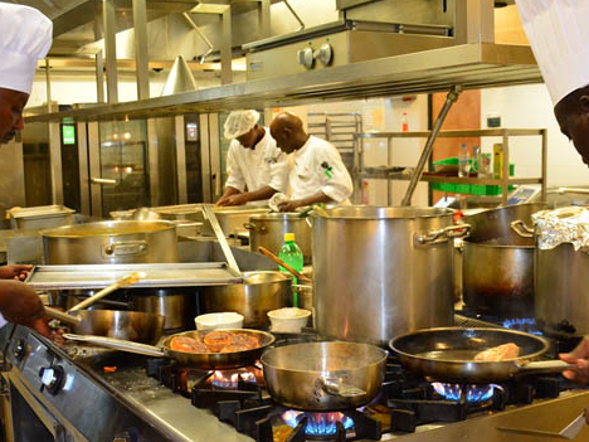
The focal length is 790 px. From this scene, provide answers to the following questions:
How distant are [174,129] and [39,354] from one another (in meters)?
4.35

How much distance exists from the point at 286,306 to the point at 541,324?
887mm

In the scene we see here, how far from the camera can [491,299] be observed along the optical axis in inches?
90.2

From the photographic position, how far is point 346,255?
6.60 feet

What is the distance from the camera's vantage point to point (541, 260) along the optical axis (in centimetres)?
202

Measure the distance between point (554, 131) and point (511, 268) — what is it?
15.4 feet

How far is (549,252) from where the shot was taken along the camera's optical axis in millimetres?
1981

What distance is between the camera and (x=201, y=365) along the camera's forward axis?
1.90 m

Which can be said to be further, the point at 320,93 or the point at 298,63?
the point at 320,93

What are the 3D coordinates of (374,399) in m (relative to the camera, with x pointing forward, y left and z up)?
(1.64, -0.17, -0.37)

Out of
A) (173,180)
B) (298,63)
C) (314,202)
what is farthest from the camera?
(173,180)

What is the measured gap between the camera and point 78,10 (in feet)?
15.6

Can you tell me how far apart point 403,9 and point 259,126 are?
3.22 metres

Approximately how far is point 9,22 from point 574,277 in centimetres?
163

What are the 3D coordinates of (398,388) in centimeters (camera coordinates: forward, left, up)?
(171, -23, -37)

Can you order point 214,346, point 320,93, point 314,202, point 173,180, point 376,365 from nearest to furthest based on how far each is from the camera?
point 376,365, point 214,346, point 320,93, point 314,202, point 173,180

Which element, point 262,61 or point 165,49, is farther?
point 165,49

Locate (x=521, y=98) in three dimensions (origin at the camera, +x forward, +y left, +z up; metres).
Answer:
(6.90, -2.00, 1.07)

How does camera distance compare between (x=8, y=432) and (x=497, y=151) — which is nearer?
(x=8, y=432)

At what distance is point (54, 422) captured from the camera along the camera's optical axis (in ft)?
7.83

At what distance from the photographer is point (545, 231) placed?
198 cm

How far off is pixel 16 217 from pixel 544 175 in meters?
3.78

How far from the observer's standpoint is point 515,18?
211 inches
